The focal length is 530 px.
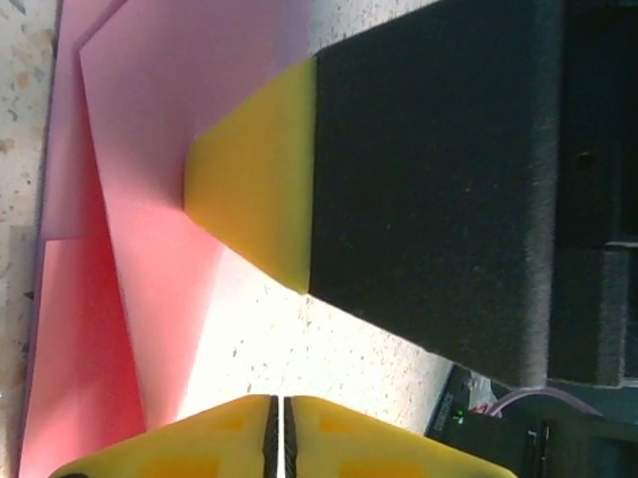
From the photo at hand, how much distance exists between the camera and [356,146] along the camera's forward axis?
0.250ft

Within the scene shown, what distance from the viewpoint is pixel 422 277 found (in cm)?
7.5

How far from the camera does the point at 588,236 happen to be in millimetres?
78

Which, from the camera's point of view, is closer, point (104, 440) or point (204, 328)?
point (104, 440)

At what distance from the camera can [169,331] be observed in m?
0.122

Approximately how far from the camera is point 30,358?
8.8 cm

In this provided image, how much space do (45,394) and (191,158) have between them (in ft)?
0.173

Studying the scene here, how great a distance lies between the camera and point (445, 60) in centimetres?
7.2

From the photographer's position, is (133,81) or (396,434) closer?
(396,434)

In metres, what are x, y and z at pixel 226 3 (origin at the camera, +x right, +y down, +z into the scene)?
(-0.023, -0.059, 0.129)

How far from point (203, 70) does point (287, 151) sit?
5.8 cm

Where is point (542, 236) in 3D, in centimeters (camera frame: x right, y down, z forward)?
(2.9, 0.0, 7.1)

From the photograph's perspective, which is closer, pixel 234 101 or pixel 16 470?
pixel 16 470

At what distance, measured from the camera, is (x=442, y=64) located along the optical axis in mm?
72

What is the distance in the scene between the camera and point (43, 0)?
83 millimetres

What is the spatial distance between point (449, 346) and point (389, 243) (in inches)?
0.64

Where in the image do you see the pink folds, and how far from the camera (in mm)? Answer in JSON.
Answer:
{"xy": [180, 64], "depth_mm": 116}
